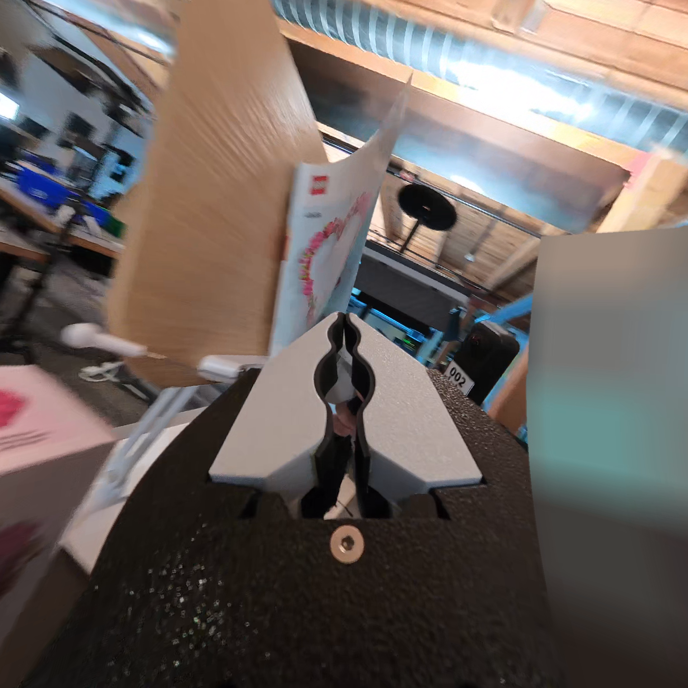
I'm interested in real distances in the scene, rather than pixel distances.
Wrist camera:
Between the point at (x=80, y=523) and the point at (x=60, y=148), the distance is 294.7 inches.
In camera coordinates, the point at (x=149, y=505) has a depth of 2.3 inches.
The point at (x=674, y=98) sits 54.0 inches from the camera.
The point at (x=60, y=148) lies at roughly 194.4 inches from the camera.
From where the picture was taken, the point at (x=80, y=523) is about 8.5 inches away.
